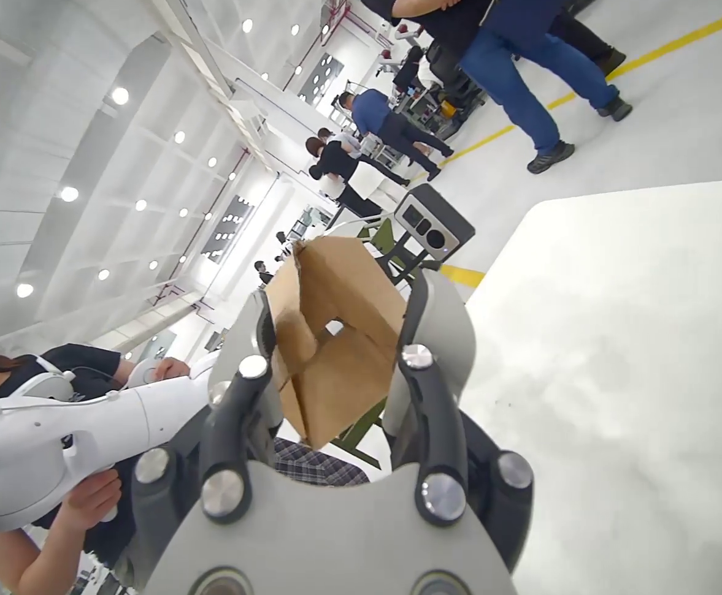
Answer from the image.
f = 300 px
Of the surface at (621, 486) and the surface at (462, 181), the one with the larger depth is the surface at (462, 181).
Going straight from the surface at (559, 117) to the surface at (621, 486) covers 2.1 metres.
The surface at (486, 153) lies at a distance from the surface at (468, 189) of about 0.4 metres.
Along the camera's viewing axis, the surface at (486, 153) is 2.3 metres out.
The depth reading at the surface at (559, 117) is 1.7 metres.
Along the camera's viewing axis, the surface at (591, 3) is 2.0 metres out.
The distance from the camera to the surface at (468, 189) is 2.3 metres.
